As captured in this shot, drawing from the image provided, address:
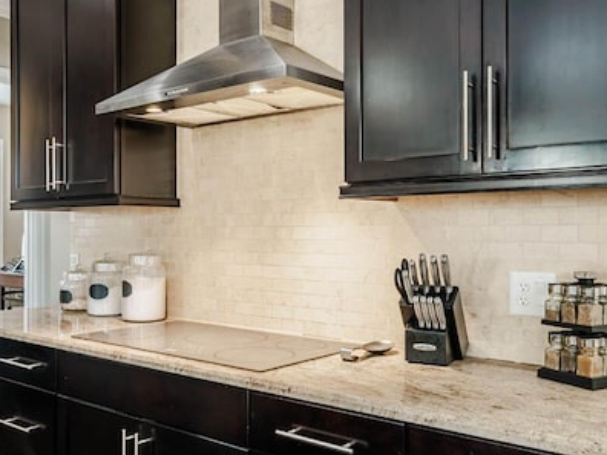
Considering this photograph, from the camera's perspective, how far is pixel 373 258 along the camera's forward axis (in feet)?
7.21

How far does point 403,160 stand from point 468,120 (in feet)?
0.70

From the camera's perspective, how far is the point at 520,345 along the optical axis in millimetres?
1899

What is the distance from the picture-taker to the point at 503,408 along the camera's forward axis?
4.62 ft

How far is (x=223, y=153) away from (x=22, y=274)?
4.08 metres

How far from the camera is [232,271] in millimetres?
2628

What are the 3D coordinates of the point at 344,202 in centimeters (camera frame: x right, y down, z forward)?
(14, -9, 226)

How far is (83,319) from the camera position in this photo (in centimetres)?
282

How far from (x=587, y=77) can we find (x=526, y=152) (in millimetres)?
211

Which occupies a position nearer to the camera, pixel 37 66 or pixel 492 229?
pixel 492 229

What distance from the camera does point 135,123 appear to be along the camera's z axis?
8.72 ft

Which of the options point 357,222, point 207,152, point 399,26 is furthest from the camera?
point 207,152

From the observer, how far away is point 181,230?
2.83m

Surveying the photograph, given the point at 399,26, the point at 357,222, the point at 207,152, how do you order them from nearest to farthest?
the point at 399,26 < the point at 357,222 < the point at 207,152

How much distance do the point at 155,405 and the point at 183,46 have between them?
159 centimetres

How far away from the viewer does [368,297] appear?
221 centimetres

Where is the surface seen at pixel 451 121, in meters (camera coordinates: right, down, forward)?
(0.39, -0.28, 1.70)

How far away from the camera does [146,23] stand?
8.92ft

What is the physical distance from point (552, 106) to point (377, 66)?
1.73ft

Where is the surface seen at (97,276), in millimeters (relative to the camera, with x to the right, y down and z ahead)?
(-935, 222, 2902)

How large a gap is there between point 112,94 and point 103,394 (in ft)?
3.96

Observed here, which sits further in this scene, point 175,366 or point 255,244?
point 255,244

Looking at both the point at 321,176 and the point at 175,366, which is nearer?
the point at 175,366
